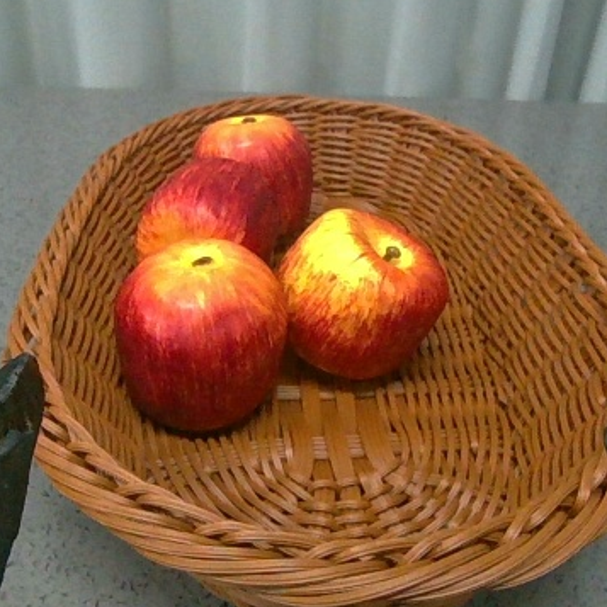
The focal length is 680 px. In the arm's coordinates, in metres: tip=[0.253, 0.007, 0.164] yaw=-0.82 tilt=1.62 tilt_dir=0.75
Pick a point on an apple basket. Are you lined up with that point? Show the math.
Apple basket: at (510, 368)
Going straight down, the gripper lands: below the image
Error right in the image ≈ 0.105 m
Error up in the image ≈ 0.149 m
Image right, in the arm's axes = (cos(yaw), sin(yaw)) = (cos(-0.82), sin(-0.82)) = (0.682, -0.731)
Image up, in the arm's axes = (-sin(yaw), cos(yaw)) = (0.731, 0.682)
Move = error right × image right + error up × image up = 0.105 × (0.682, -0.731) + 0.149 × (0.731, 0.682) = (0.181, 0.025) m
New position = tip + move = (0.253, 0.007) + (0.181, 0.025) = (0.434, 0.032) m
Distance to move = √(0.181² + 0.025²) = 0.183 m
Lined up (within 0.02 m)? 0.183 ≥ 0.02, so no
